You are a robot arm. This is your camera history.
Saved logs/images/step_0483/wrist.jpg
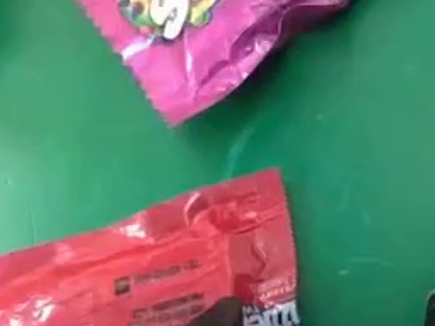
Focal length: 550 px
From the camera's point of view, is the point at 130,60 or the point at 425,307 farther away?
The point at 130,60, it's more distant.
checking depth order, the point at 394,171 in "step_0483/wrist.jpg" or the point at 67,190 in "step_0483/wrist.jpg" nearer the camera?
The point at 394,171 in "step_0483/wrist.jpg", it seems.
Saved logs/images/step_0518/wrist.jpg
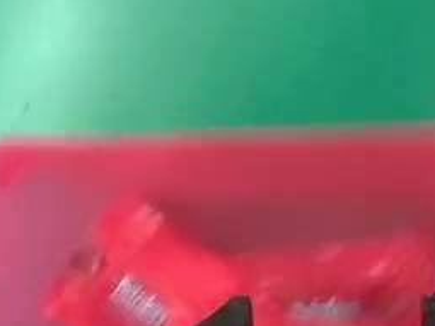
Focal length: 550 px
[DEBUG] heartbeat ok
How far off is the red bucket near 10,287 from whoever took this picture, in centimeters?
About 22.1cm.
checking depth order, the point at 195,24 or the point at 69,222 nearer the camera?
The point at 69,222, it seems.
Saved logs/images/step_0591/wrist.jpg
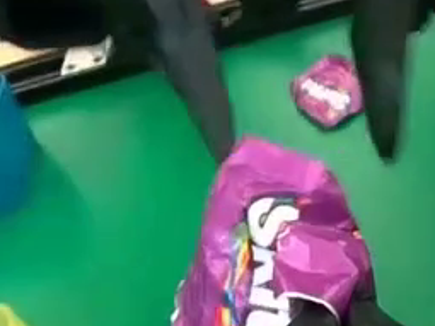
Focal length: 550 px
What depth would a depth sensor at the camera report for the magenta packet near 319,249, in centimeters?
About 10.6cm from the camera.
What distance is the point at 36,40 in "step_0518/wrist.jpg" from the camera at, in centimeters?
The point at 36,40 in "step_0518/wrist.jpg" sits about 31.7cm away.
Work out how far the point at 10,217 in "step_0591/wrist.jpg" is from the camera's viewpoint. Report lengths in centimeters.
Roughly 48.1cm.
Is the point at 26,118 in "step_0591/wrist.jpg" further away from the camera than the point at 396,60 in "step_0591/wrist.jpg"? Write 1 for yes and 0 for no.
1
